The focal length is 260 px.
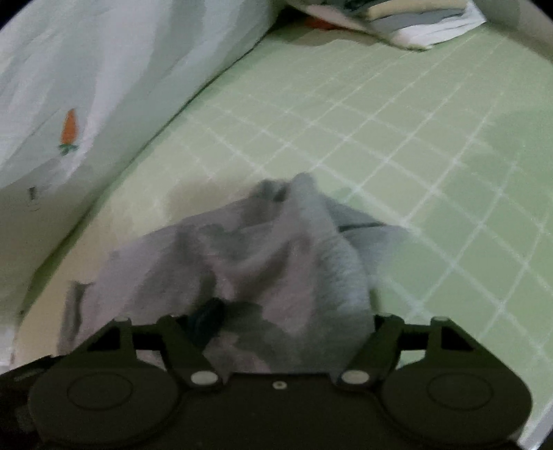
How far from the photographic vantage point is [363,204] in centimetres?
21.5

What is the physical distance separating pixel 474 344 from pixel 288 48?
1.873 ft

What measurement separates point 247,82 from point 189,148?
174mm

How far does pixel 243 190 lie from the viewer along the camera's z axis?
27.3cm

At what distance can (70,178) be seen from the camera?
0.308 metres

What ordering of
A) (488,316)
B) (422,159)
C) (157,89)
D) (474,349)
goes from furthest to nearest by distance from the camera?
1. (157,89)
2. (422,159)
3. (488,316)
4. (474,349)

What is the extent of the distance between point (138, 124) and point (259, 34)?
28.5cm

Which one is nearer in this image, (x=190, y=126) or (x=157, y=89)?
(x=157, y=89)

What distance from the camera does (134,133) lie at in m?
0.353

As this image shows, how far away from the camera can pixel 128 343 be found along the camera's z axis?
67 millimetres

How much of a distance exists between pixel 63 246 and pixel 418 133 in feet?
2.110

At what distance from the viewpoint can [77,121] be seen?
259mm

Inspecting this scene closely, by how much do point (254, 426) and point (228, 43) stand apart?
0.496 metres

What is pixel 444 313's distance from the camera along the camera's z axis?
0.150 m

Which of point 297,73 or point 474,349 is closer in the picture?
point 474,349

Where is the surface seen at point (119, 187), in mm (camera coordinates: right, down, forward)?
(-302, -100, 400)

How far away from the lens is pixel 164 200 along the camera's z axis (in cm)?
32.0

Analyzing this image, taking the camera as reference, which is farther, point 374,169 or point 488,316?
point 374,169

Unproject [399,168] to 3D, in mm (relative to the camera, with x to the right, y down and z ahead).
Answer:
(111, -69, 218)

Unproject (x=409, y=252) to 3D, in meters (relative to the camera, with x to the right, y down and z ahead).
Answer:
(0.097, 0.009, 0.180)

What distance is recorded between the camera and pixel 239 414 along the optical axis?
0.044m

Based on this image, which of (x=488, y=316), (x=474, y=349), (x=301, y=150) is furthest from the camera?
(x=301, y=150)

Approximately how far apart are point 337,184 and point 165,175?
0.259 meters
